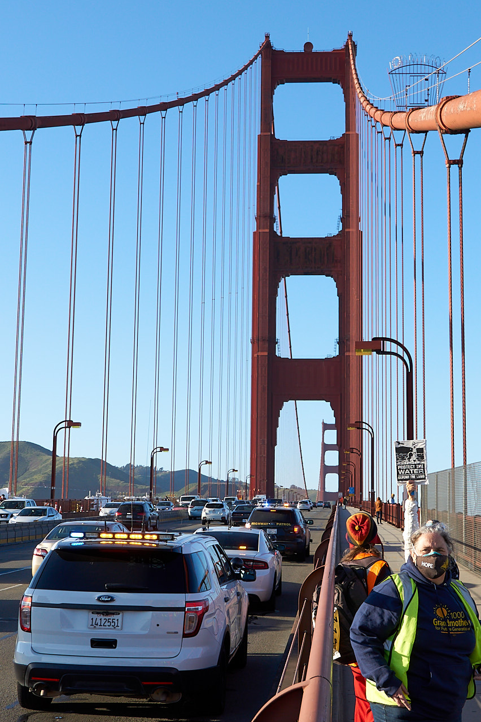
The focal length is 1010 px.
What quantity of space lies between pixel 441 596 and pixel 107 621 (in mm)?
3878

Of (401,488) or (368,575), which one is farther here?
(401,488)

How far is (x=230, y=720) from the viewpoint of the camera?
26.2 ft

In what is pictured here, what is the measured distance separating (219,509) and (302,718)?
138 feet

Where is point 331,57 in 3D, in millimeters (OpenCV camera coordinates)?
(7094, -23641, 78768)

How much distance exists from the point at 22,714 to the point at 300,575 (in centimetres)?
1421

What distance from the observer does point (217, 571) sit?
30.6ft

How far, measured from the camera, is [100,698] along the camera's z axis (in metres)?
8.24

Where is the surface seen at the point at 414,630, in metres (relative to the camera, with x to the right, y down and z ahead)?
(0.70, 1.08, 4.00)

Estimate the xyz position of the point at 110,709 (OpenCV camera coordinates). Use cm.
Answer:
(-103, 277, 801)

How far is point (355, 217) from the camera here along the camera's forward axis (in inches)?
2955

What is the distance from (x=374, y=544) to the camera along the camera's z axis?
5.95 metres

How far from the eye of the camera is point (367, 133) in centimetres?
7625

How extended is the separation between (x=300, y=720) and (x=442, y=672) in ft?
4.53

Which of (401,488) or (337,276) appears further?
(337,276)

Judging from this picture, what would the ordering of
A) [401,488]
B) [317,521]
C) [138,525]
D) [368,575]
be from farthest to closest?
1. [317,521]
2. [401,488]
3. [138,525]
4. [368,575]

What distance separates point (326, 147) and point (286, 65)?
23.3 ft

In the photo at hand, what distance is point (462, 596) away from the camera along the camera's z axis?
4.15 metres

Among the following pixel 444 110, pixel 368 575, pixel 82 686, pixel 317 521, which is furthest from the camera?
pixel 317 521

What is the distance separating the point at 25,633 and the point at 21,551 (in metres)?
25.2

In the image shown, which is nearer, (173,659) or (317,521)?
(173,659)

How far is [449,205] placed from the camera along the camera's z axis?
3118 cm

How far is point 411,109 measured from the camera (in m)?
34.1
